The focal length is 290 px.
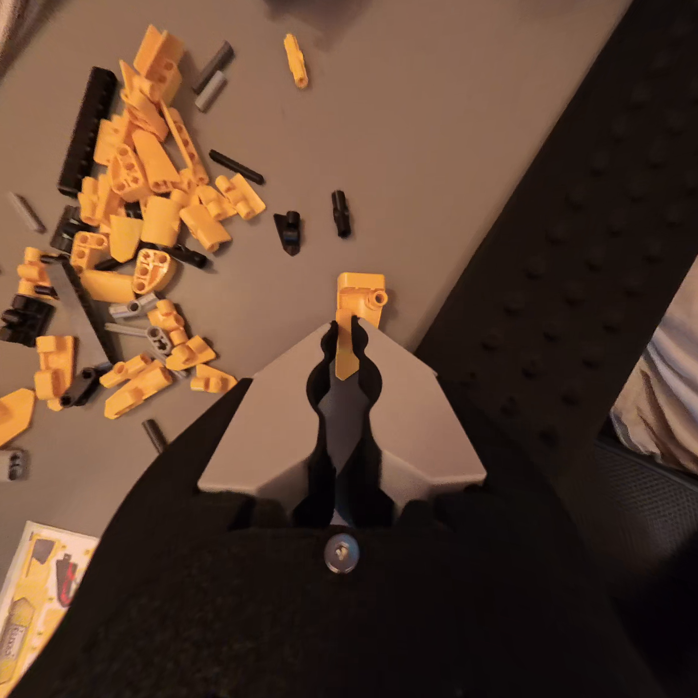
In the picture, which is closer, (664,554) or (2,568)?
(2,568)

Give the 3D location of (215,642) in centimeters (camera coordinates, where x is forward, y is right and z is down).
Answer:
(4.0, -1.8, 4.0)

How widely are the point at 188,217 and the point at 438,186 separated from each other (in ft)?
0.453

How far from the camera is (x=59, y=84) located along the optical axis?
0.160 m

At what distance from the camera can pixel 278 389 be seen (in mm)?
90

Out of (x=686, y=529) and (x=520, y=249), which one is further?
(x=686, y=529)

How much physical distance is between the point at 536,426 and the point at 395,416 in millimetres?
102

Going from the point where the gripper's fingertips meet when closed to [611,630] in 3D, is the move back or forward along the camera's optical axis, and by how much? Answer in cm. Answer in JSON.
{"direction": "back", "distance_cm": 10.8}

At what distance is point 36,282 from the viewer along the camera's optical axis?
0.150 meters

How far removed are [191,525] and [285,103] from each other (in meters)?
0.205

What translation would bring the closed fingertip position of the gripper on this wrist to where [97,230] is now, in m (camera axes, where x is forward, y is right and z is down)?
(0.003, -0.133, -0.049)

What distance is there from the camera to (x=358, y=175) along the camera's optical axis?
0.547ft

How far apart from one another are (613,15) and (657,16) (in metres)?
0.029

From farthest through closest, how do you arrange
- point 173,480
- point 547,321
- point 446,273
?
point 446,273 → point 547,321 → point 173,480

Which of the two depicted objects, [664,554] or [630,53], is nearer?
[630,53]

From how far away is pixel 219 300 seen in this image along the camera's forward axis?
16.0 centimetres

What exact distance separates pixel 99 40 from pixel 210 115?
73 mm

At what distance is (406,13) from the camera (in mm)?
172

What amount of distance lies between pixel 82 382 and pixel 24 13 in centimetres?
20.3

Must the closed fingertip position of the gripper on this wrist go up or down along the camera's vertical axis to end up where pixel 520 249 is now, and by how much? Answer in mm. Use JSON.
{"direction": "up", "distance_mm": 36}

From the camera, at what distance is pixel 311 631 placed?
0.041 meters

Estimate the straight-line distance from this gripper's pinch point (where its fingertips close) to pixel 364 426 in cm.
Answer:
5.6

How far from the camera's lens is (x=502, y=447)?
0.073m

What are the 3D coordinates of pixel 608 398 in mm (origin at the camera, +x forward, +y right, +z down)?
(146, 129, 24)

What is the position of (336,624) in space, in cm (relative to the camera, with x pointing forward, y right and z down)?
(4.2, -0.2, 4.0)

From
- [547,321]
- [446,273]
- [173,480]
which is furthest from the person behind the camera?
[446,273]

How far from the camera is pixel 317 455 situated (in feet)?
0.235
